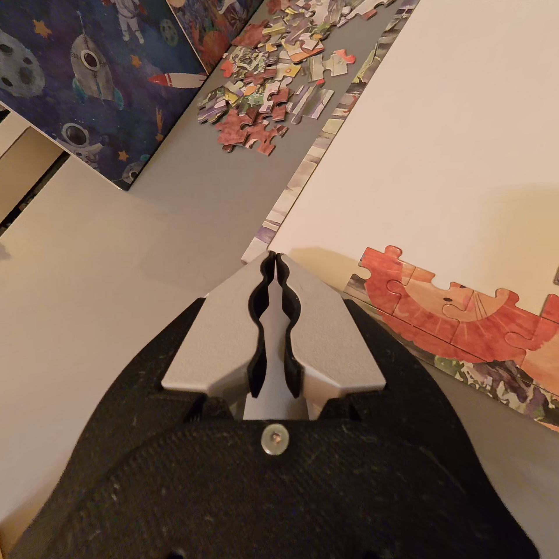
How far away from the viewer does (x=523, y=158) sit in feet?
0.484

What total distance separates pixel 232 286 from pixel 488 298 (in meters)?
0.140

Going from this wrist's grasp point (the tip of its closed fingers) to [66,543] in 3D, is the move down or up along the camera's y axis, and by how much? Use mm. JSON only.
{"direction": "down", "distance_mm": 57}

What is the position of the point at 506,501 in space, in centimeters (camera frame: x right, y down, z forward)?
(10.2, 10.0, 10.6)

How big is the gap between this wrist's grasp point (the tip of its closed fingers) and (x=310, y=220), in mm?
40

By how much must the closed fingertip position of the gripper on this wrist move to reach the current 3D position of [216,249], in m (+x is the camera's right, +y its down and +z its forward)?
(-0.049, -0.009, 0.029)

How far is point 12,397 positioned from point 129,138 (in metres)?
0.234

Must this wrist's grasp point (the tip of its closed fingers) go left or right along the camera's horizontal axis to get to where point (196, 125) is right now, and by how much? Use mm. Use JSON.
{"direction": "left", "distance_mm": 81}

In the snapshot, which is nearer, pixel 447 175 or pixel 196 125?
pixel 447 175

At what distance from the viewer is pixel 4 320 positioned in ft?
0.696

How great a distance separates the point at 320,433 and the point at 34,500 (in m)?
0.232

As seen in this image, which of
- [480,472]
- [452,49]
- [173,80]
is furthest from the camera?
[173,80]

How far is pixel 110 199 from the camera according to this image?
0.226 meters

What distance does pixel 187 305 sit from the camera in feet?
0.570

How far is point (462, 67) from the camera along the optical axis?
0.579 feet

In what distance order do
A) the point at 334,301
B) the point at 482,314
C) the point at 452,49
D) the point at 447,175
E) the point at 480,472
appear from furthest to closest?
the point at 452,49 → the point at 447,175 → the point at 482,314 → the point at 334,301 → the point at 480,472

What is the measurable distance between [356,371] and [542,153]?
0.192 metres

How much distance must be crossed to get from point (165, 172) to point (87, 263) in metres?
0.108

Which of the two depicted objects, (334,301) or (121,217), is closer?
(334,301)

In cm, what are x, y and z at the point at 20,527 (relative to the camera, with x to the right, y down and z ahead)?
(-17.0, 16.2, 15.4)

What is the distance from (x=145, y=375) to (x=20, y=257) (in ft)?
0.910

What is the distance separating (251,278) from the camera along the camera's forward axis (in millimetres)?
109

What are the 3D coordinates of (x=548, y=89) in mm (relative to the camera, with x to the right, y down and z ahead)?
(179, -126, 156)

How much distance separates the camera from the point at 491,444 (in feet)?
0.369

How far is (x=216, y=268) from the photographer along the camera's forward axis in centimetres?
17.7

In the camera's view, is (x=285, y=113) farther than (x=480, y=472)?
Yes

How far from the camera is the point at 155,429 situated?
55mm
